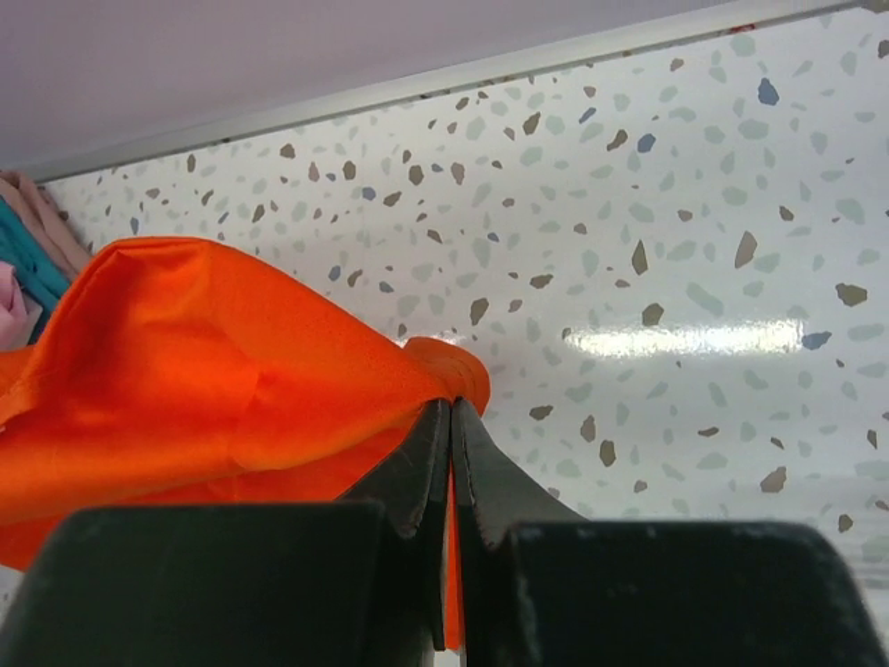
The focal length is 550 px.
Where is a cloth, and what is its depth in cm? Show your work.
Pixel: (32, 204)
Edge pixels: (30, 231), (56, 210)
Span in pixels = sqrt((56 - 30)^2 + (231 - 210)^2) = 33 px
Actual span ≈ 3.7 cm
Depth = focal length * actual span / span in pixels = 550 * 3.7 / 33 = 61.7 cm
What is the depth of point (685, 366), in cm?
41.0
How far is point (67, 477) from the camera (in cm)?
19.6
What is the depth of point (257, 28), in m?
0.442
